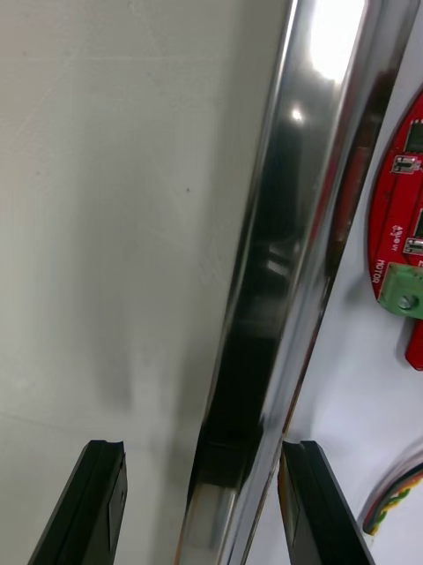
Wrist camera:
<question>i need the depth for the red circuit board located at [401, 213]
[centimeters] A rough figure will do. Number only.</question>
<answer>8</answer>
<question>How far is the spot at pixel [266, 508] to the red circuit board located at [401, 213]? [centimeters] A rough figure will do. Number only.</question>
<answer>10</answer>
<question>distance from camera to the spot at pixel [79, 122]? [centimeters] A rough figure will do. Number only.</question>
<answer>9</answer>
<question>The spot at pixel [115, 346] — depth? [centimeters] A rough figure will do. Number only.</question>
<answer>11</answer>
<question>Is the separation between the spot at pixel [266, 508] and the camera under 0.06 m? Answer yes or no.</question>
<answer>no</answer>
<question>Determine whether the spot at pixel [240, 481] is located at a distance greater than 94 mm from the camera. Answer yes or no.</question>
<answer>no</answer>
